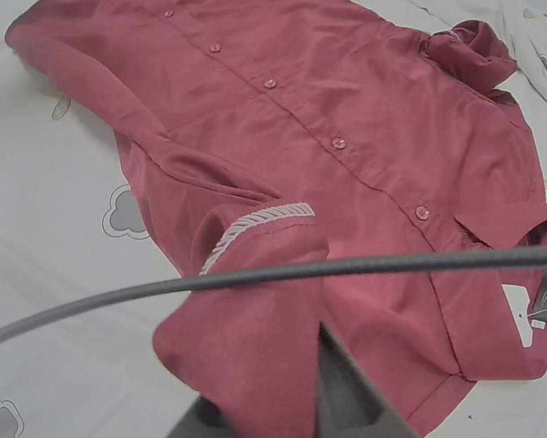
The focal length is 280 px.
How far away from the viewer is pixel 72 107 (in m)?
0.233

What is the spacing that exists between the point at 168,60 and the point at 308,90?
15.5cm

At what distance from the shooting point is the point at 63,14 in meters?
0.286

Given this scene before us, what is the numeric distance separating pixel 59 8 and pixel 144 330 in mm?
440

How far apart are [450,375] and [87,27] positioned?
1.714ft

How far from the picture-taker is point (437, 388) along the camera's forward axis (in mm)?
155

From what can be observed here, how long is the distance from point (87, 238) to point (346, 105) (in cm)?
25.4

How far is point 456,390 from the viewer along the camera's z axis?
0.156 meters

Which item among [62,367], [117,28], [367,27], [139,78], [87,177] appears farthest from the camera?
[367,27]

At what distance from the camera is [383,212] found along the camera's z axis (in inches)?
8.21

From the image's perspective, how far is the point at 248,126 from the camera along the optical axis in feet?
0.766

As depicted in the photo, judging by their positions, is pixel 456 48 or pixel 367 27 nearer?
pixel 456 48

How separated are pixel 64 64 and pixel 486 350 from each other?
402 millimetres

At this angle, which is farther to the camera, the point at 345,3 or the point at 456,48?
the point at 345,3

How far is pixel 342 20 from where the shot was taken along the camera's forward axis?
1.094ft

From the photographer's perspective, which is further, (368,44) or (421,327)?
(368,44)

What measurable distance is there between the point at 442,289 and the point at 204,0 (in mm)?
461

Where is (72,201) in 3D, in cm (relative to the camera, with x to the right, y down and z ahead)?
(-15.4, -0.9, 19.3)

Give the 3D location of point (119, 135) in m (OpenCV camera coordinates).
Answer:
(-0.127, -0.065, 0.212)

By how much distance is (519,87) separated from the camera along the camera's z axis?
353 millimetres

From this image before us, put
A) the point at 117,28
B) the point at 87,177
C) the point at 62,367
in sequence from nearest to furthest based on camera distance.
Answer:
the point at 62,367
the point at 87,177
the point at 117,28

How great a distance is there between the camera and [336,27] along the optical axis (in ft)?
1.051

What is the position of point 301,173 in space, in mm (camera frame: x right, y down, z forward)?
(22, -35, 217)
